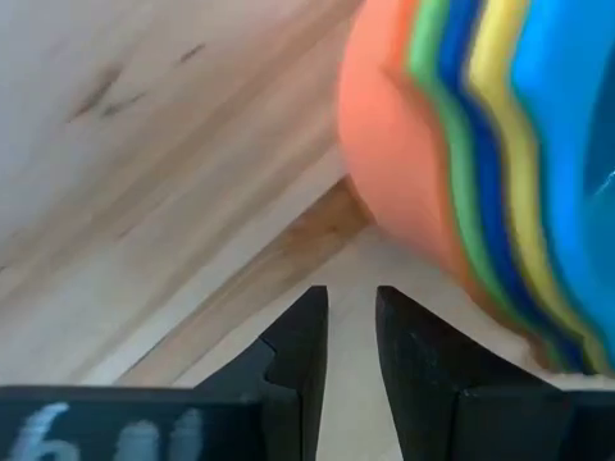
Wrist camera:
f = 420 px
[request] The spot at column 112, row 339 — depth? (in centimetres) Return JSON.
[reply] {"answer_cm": 10.5}
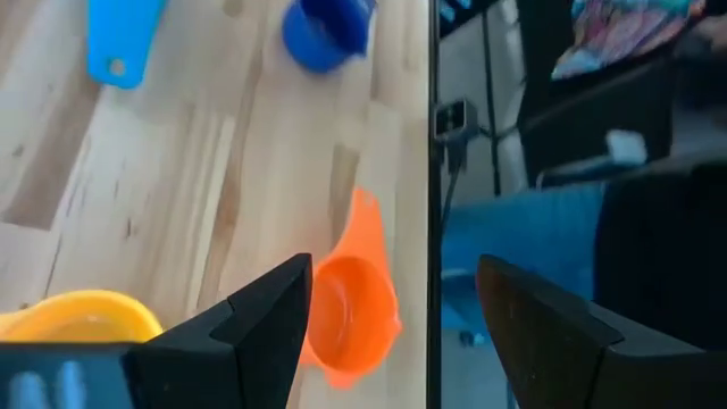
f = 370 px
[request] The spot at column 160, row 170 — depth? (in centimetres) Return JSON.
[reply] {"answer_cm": 25.2}
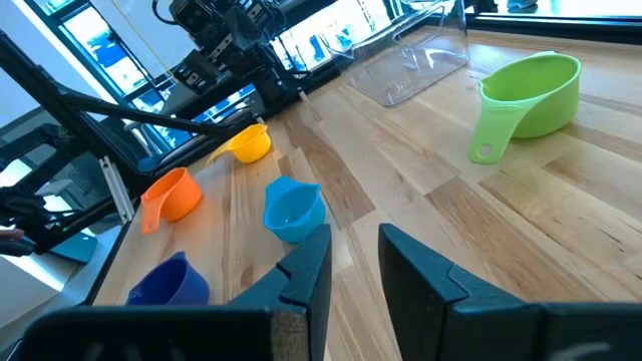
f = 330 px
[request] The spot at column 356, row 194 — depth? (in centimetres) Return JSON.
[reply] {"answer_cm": 36.4}
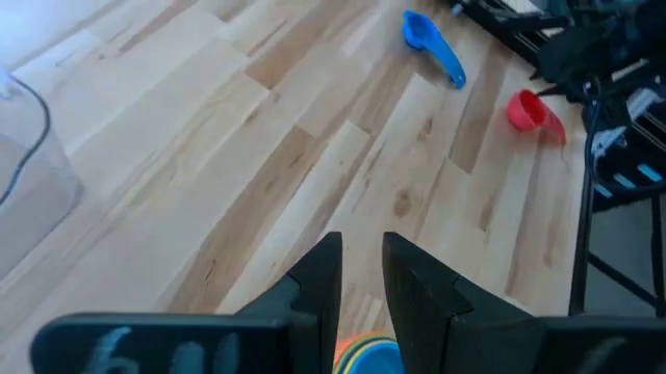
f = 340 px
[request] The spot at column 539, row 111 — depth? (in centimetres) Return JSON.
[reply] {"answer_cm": 50.7}
